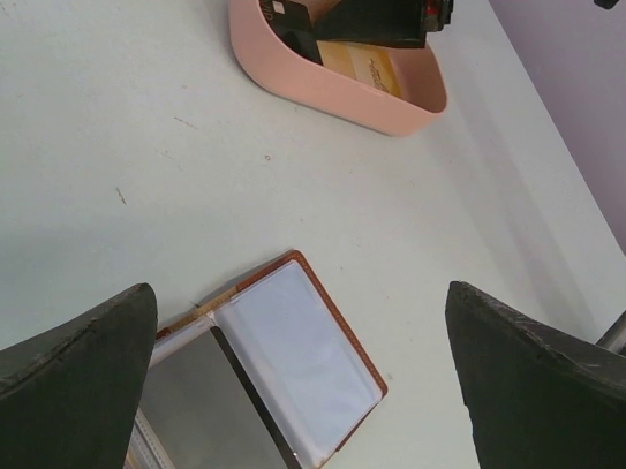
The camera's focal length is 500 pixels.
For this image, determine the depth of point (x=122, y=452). 12.1 centimetres
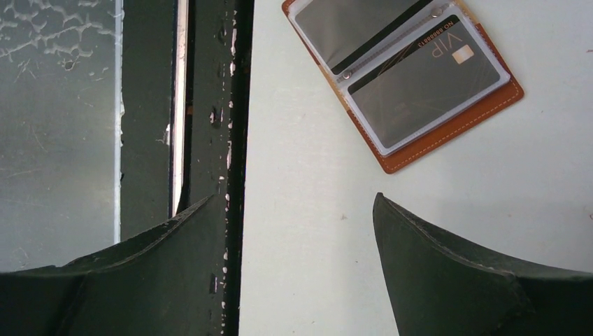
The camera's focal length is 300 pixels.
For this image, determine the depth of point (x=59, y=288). 4.8 centimetres
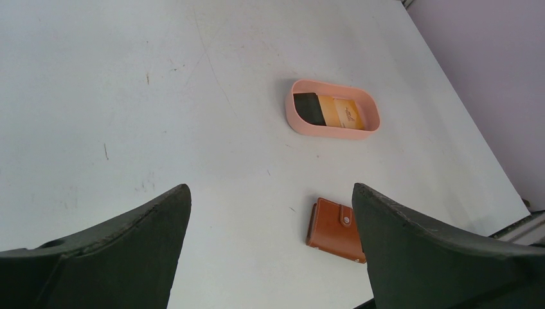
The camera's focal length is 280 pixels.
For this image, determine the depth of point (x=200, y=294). 35.3 centimetres
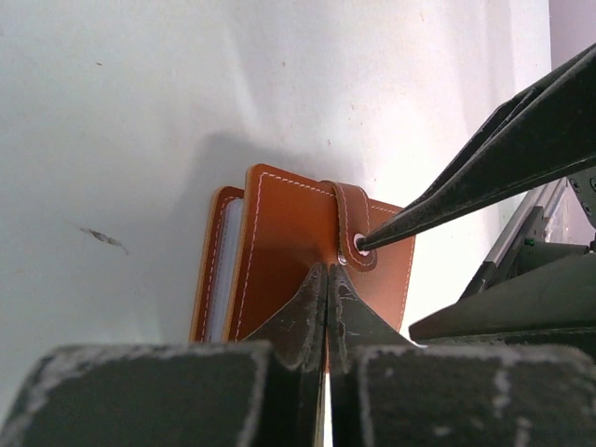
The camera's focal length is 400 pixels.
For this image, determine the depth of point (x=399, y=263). 18.5 centimetres
